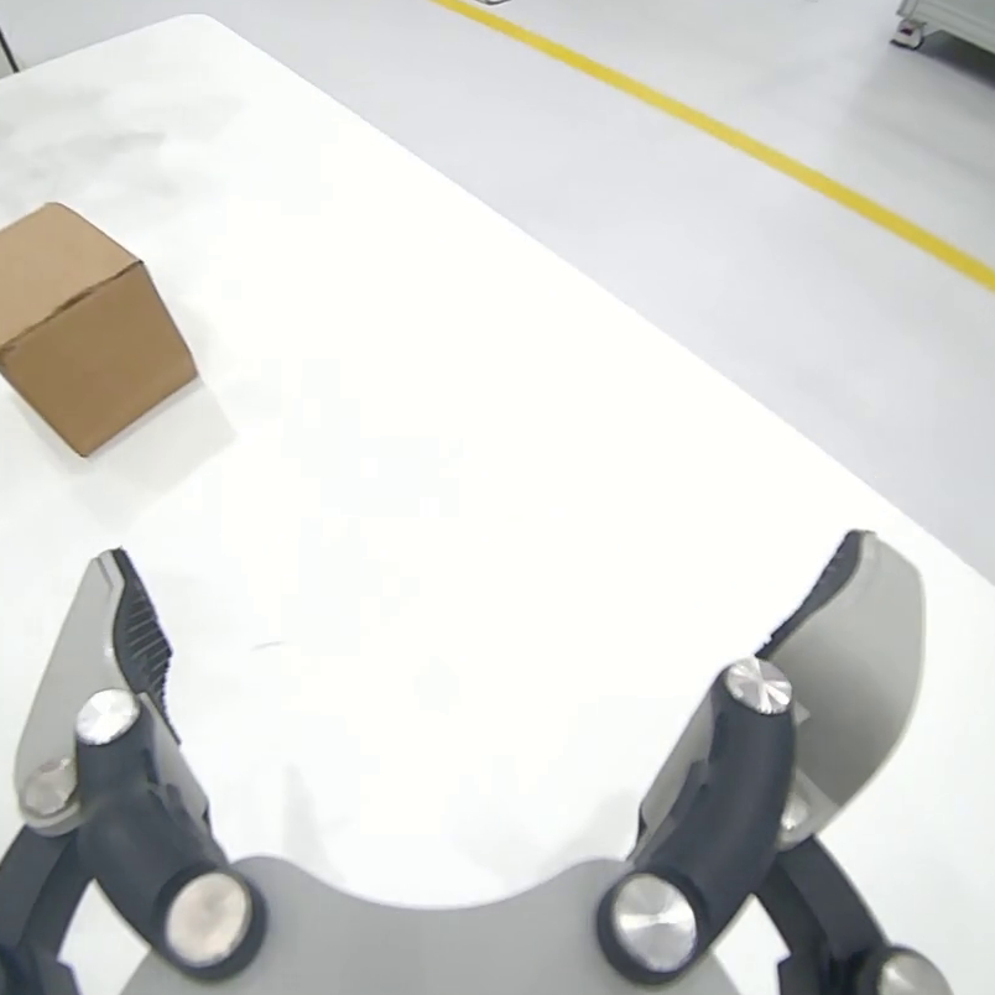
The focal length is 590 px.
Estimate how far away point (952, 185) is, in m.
1.612
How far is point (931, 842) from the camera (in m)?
0.230
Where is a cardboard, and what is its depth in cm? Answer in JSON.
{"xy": [58, 303], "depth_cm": 26.4}
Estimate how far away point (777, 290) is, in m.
1.357
